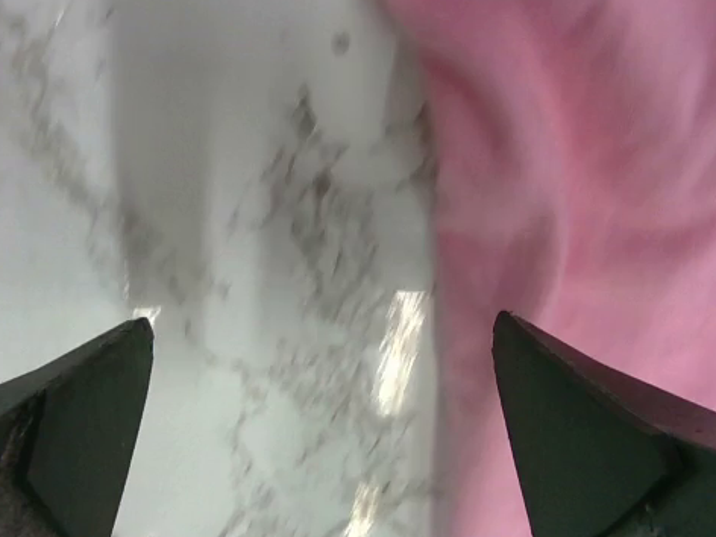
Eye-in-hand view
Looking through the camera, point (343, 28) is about 13.6 cm away.
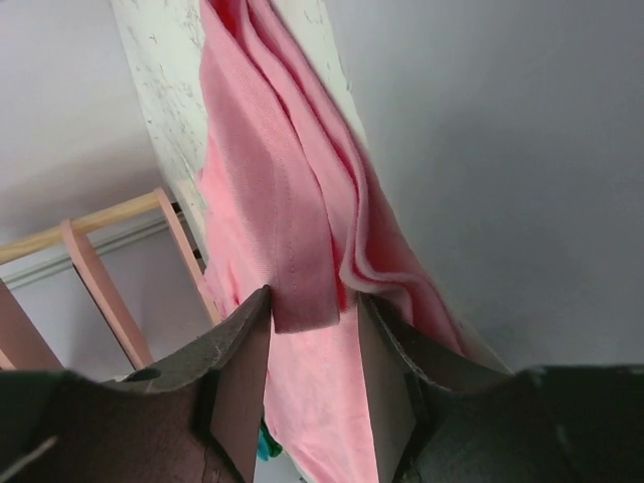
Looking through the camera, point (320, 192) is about 14.3 cm away.
